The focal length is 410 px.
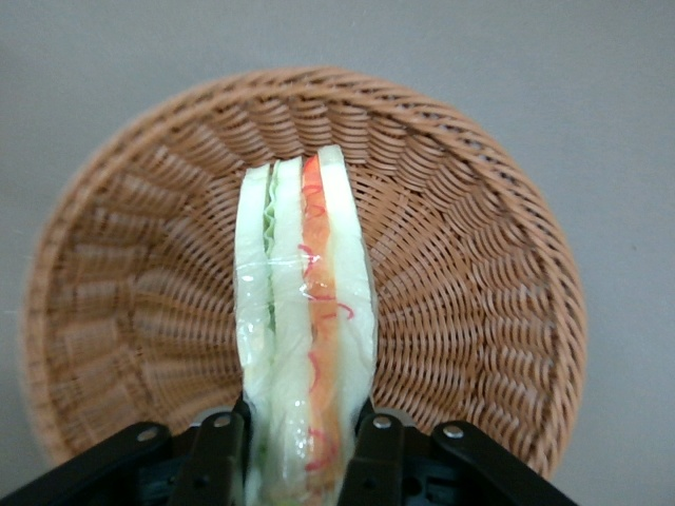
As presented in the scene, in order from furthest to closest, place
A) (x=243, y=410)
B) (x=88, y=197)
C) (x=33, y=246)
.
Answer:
(x=33, y=246) → (x=88, y=197) → (x=243, y=410)

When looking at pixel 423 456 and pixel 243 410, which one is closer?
pixel 423 456

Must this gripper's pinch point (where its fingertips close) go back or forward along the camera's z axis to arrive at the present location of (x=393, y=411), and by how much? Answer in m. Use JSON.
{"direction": "forward", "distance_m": 0.023}

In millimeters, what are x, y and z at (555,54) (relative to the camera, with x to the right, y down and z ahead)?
(131, -124, 247)

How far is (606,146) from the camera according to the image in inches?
9.99

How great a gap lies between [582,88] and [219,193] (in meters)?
0.23

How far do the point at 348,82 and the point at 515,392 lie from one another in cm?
19.1

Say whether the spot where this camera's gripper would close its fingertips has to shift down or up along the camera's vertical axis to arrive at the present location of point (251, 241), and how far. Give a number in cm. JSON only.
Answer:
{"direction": "up", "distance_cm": 5.9}

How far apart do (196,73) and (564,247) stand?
0.755ft

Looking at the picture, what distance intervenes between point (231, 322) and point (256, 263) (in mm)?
105

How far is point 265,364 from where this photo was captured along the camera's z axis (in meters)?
0.14

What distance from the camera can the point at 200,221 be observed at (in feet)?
0.80

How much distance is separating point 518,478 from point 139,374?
234 mm

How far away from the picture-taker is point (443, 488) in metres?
0.10

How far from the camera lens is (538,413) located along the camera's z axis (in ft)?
0.71

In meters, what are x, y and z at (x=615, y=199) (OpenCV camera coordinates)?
(0.174, -0.037, 0.258)

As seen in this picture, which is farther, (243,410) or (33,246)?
(33,246)

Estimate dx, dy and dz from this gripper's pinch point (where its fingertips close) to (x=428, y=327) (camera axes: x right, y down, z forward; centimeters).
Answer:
(6.6, -1.0, 8.7)

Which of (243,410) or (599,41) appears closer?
(243,410)

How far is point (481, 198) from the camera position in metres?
0.21

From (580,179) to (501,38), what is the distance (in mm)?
100

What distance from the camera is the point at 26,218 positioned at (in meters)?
0.26

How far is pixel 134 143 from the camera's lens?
0.20 meters

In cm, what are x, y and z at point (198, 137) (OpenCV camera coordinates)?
(-7.2, -6.2, 20.8)

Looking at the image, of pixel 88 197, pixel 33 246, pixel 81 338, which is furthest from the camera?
pixel 33 246

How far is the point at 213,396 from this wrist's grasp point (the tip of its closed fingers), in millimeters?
122

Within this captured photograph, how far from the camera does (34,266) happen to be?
8.03 inches
